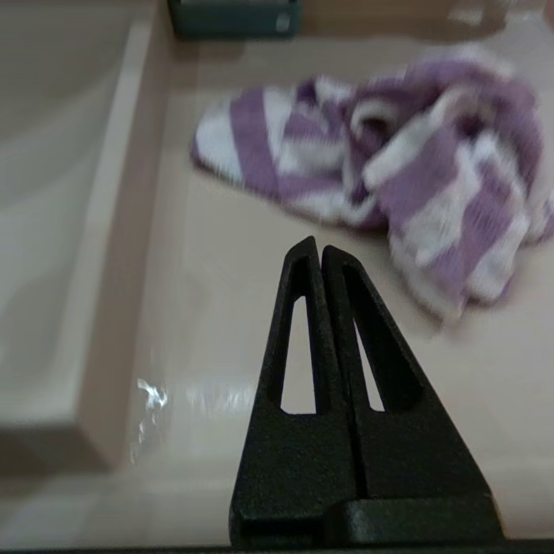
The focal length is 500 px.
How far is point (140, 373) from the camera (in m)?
0.261
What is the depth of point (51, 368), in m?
0.203
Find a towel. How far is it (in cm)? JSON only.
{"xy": [400, 155], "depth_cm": 26.2}
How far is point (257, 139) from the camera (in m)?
0.331
